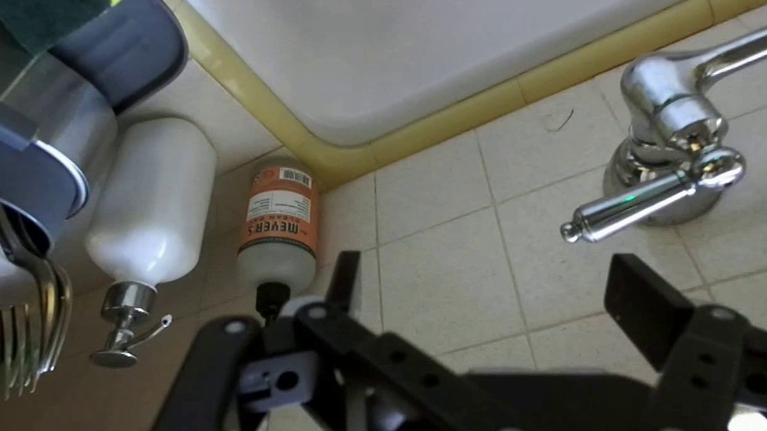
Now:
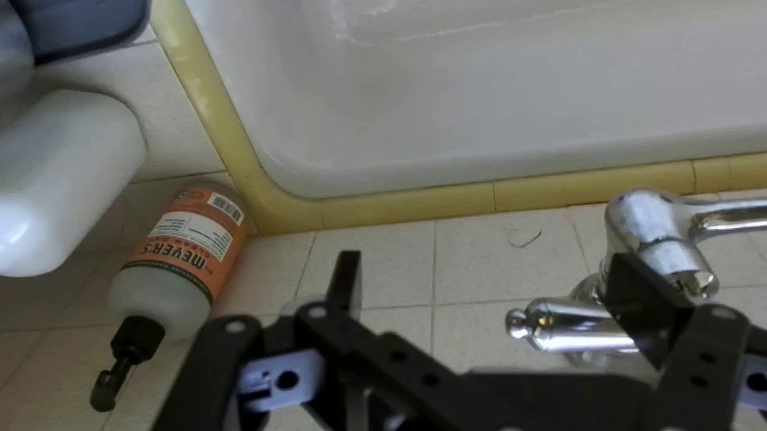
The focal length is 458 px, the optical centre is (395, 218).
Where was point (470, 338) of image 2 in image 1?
[533, 223]
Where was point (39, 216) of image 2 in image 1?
[170, 232]
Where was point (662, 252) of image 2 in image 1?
[674, 108]
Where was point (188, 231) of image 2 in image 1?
[275, 206]
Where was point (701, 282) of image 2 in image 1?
[711, 129]
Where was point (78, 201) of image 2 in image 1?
[189, 211]
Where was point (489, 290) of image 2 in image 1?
[538, 177]
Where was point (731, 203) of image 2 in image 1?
[731, 43]
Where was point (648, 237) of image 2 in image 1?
[660, 101]
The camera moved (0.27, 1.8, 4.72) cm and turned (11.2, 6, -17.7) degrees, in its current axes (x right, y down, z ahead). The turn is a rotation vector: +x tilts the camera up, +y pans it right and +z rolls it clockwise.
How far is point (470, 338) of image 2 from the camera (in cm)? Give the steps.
Same point in image 1: (533, 223)
Lens distortion: small
Without the rotation = (533, 223) rotated by (-11.2, -6, 17.7) degrees = (464, 346)
Shift in y = 346 - 338 = 8 px, too small to triangulate
Depth by eye ≈ 29.8 cm
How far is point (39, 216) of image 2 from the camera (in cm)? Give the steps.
Same point in image 1: (170, 232)
Lens distortion: small
Without the rotation = (170, 232) rotated by (-11.2, -6, 17.7) degrees = (98, 243)
Shift in x = 98 - 39 = 59 px
Pixels from centre = 98 - 395 = -297 px
Depth = (focal length * move right - pixels from centre * move ahead) / shift = (458 * 0.27 - (-297) * 4.72) / 59 = (123.66 - (-1401.84)) / 59 = 1525.5 / 59 = 25.9 cm
